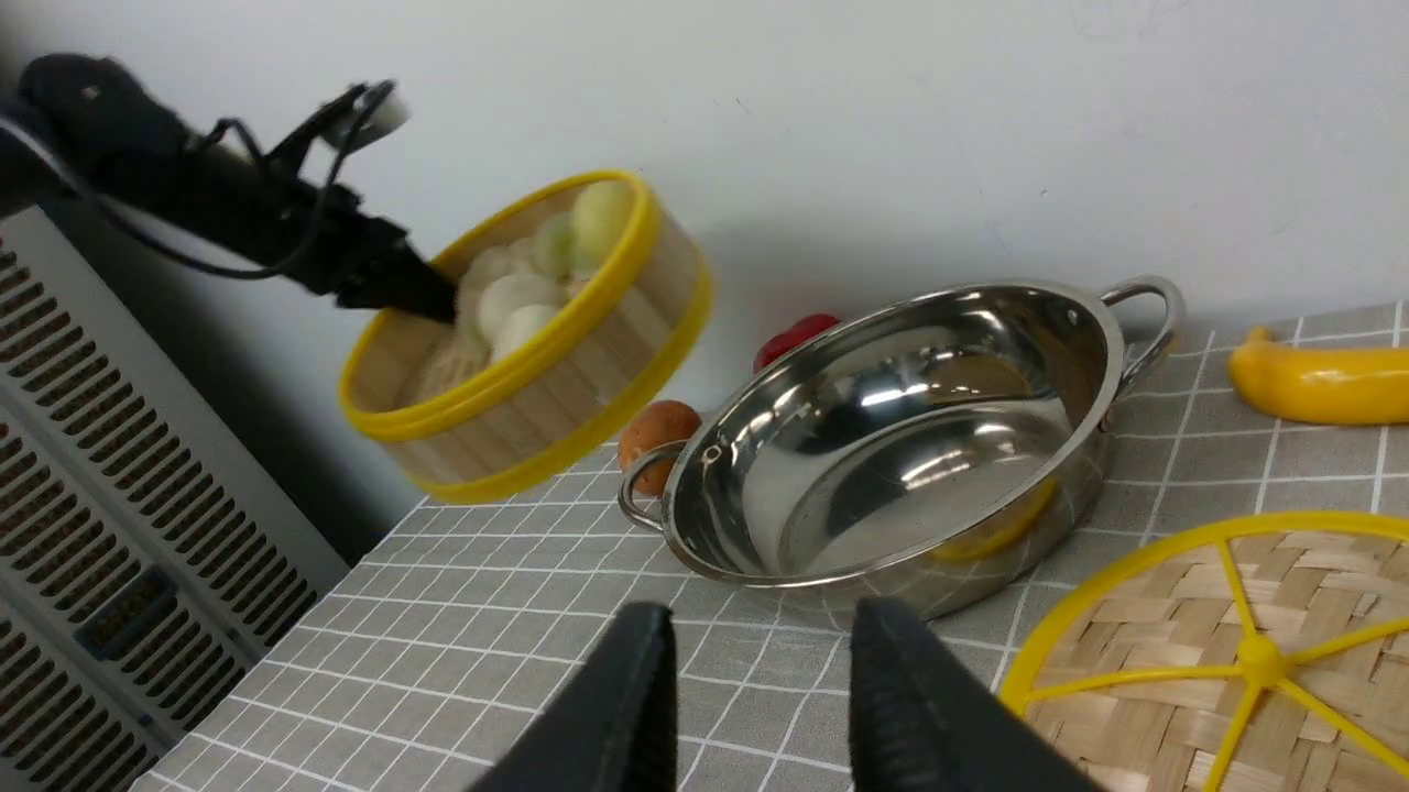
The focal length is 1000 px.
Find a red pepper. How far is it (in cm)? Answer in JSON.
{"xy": [795, 336], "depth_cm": 72.8}
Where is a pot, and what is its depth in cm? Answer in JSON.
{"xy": [903, 441], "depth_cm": 65.0}
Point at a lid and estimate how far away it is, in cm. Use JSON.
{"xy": [1210, 660], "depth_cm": 37.5}
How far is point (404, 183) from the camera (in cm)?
85.9
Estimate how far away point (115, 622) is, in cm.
100.6
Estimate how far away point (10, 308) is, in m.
0.983
